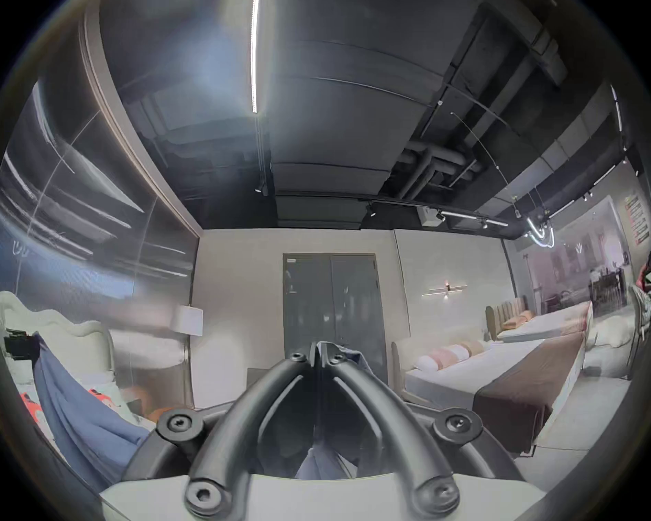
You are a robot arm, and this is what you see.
more distant of the spot at (x=384, y=376) / the spot at (x=454, y=266): spot at (x=454, y=266)
the spot at (x=460, y=361) depth (cm): 202
depth at the spot at (x=353, y=111) (cm): 127
